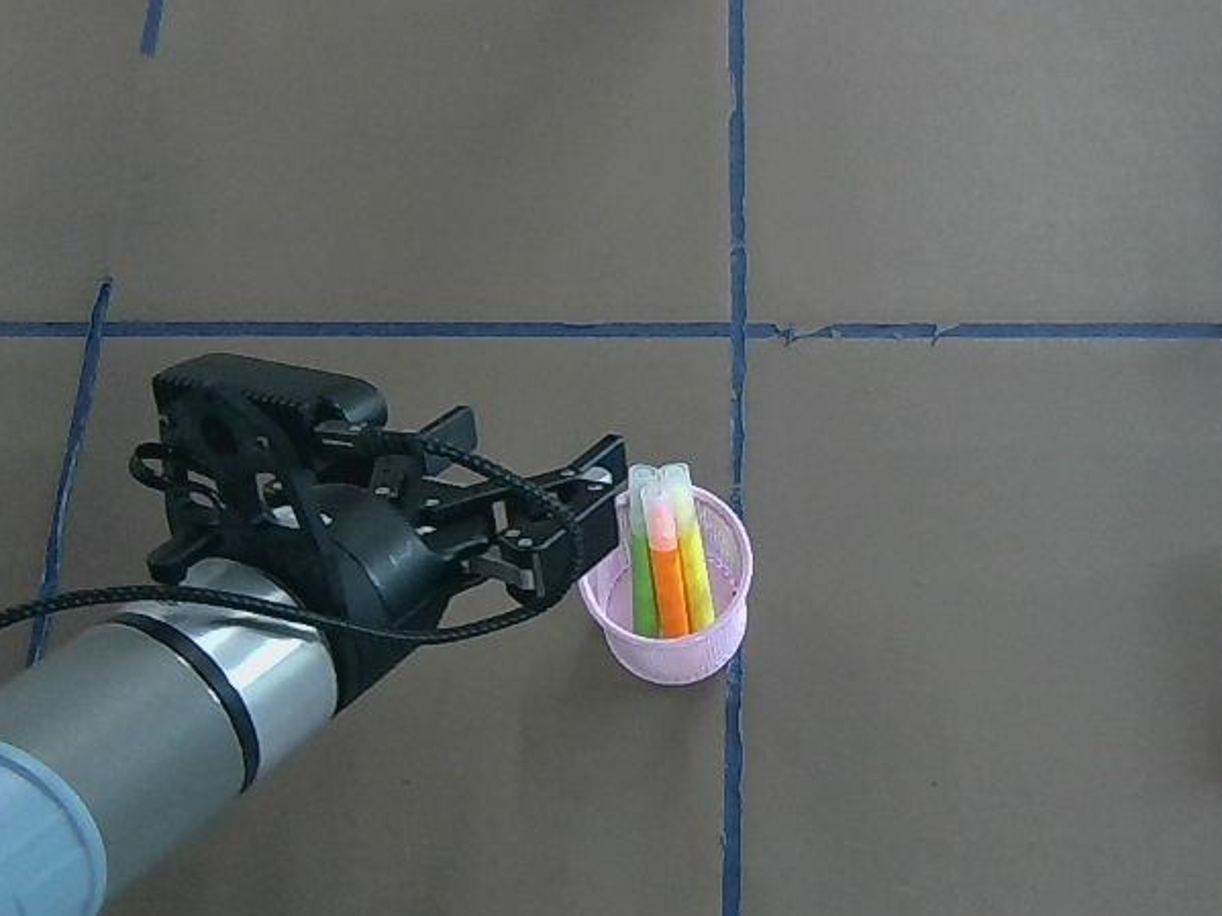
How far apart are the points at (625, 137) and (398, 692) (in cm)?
39.1
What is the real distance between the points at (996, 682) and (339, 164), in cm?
53.9
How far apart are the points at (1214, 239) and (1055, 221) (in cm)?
10.3
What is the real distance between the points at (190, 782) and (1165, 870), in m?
0.536
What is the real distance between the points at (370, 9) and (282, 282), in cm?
21.6
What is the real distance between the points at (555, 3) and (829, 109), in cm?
20.6
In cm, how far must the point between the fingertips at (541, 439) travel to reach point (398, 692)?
23.5
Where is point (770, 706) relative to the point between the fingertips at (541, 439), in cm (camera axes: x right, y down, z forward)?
10.6, 14.6, 15.6
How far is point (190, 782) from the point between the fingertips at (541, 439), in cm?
25.1
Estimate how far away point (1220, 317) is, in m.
0.902
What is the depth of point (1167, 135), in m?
0.948
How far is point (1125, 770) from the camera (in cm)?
80.2
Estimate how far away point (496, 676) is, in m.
0.819
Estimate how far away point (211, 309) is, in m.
0.898
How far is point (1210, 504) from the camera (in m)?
0.859
